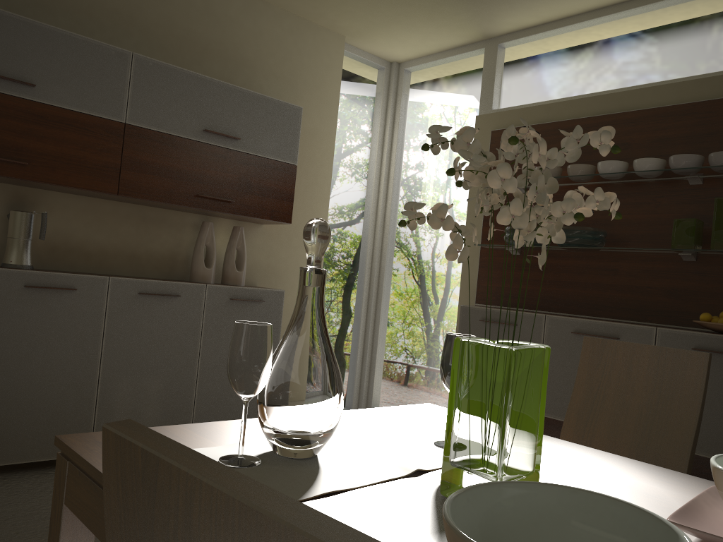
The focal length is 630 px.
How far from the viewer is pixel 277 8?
440 centimetres

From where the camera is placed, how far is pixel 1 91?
9.81 feet

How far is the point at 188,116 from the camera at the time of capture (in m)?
3.64

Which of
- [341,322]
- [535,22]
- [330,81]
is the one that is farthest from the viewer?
[341,322]

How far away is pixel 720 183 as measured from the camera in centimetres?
324

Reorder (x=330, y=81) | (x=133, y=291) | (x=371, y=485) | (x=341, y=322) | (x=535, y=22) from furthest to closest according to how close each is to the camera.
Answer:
(x=341, y=322)
(x=330, y=81)
(x=535, y=22)
(x=133, y=291)
(x=371, y=485)

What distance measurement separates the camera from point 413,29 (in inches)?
181

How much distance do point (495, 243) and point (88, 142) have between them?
2.58 m

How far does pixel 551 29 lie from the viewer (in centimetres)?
423

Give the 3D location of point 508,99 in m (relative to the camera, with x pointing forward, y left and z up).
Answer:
(4.46, -1.05, 1.23)

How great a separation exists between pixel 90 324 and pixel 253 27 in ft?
7.47

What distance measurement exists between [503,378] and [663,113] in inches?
124

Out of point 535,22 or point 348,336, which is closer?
point 535,22

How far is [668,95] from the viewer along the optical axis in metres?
3.51

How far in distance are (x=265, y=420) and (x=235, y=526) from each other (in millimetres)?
835

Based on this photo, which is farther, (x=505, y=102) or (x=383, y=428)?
(x=505, y=102)

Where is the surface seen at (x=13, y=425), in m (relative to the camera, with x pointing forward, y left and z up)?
(3.10, 1.72, -0.77)

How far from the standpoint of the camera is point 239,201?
389 centimetres

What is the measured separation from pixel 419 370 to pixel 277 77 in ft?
7.96

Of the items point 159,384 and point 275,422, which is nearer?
point 275,422

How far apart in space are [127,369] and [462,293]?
2.29 m

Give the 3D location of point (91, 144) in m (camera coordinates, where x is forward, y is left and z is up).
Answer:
(3.28, 1.41, 0.66)

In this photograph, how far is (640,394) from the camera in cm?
173
